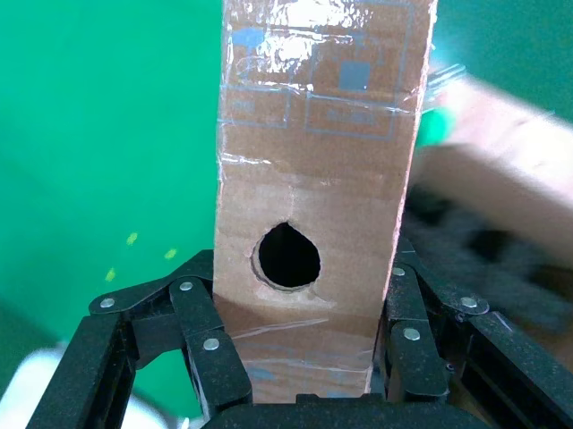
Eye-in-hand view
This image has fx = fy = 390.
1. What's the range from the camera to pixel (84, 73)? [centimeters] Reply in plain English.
The camera is separated from pixel (84, 73) by 56.3 centimeters.
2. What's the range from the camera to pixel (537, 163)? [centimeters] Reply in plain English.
The camera is separated from pixel (537, 163) by 48.6 centimeters.
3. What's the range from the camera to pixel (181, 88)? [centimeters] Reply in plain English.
The camera is separated from pixel (181, 88) by 54.7 centimeters.
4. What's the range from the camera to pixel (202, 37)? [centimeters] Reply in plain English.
The camera is separated from pixel (202, 37) by 53.9 centimeters.
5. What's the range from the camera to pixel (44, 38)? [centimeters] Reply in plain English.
The camera is separated from pixel (44, 38) by 56.8 centimeters.
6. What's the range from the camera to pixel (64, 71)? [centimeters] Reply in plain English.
The camera is separated from pixel (64, 71) by 56.6 centimeters.
